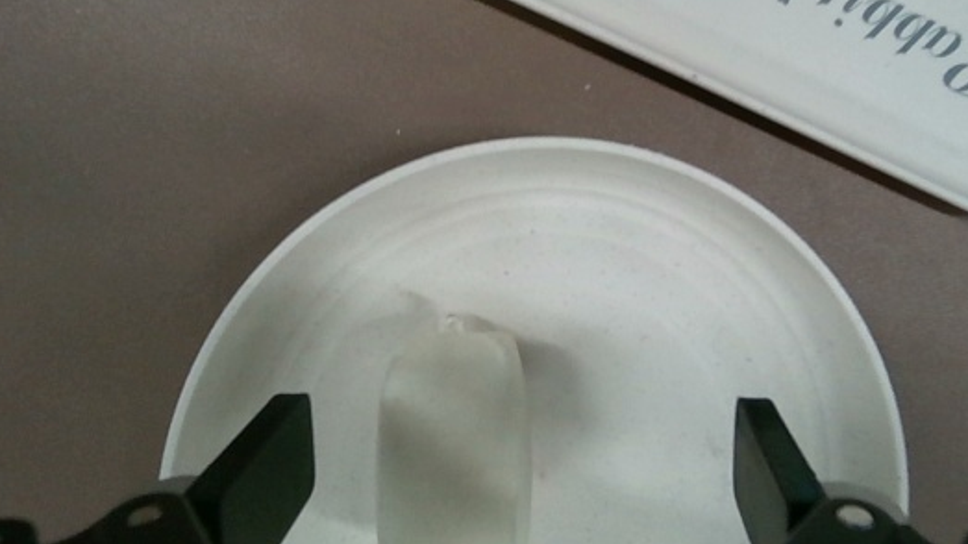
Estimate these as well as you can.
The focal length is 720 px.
The lateral and vertical move bringing the gripper in line with the plate at <656, 295> is 3.6 centimeters right and 2.1 centimeters up.
Along the tool axis, the plate at <656, 295> sits beyond the tool tip by 4.8 centimeters.
